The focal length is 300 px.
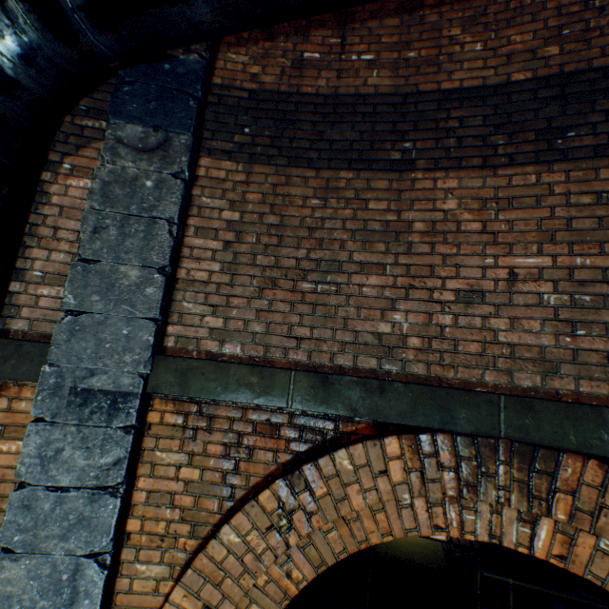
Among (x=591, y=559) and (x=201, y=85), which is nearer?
(x=591, y=559)

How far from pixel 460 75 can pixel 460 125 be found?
481mm

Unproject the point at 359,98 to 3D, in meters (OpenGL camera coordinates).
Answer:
(0.49, 1.84, -2.72)

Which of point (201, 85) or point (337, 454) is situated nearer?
point (337, 454)

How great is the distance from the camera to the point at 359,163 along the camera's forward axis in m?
2.60

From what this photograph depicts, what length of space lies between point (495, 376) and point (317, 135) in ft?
7.87

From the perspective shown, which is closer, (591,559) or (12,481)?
(591,559)

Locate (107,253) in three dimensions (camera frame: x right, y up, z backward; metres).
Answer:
(-1.46, 0.38, -2.25)

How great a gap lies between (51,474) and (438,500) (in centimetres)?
255

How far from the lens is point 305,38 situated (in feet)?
9.47

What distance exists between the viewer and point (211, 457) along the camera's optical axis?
2.25 metres

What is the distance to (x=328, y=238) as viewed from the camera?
251 cm

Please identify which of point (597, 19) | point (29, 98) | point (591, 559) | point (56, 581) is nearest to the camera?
point (591, 559)

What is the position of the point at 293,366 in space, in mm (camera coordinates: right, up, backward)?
(-84, -480, -2346)

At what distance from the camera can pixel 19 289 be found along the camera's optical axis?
7.53ft

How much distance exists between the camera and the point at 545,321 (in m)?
2.06

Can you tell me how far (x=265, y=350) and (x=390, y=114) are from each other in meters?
2.28

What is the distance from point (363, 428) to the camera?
220cm

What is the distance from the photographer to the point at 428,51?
2697 mm

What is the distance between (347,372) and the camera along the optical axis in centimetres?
229

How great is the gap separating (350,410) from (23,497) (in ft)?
7.17

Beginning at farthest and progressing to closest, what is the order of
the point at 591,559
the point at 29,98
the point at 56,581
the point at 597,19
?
the point at 597,19 → the point at 29,98 → the point at 56,581 → the point at 591,559

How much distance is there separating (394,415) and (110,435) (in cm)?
193
